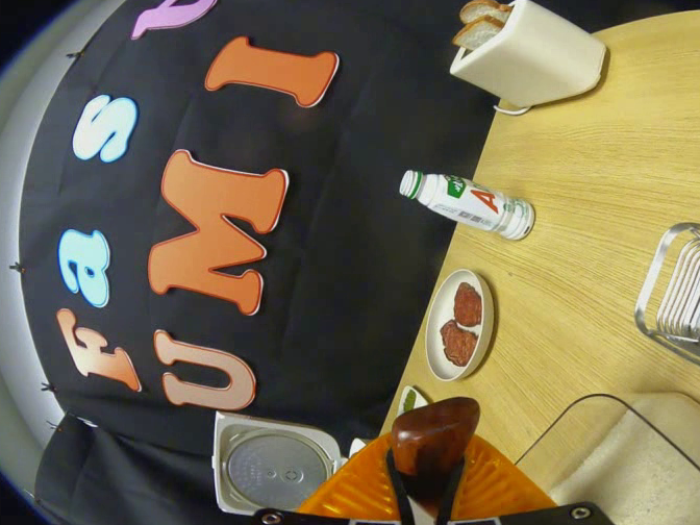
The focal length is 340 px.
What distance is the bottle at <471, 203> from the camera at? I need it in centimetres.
Approximately 39.2 centimetres
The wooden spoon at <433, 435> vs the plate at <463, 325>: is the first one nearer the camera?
Yes
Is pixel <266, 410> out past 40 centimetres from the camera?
Yes
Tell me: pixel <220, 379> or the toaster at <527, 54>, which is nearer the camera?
The toaster at <527, 54>
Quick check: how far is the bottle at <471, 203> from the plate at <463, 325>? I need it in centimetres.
Approximately 25.0 centimetres
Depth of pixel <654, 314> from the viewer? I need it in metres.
Approximately 0.186 metres
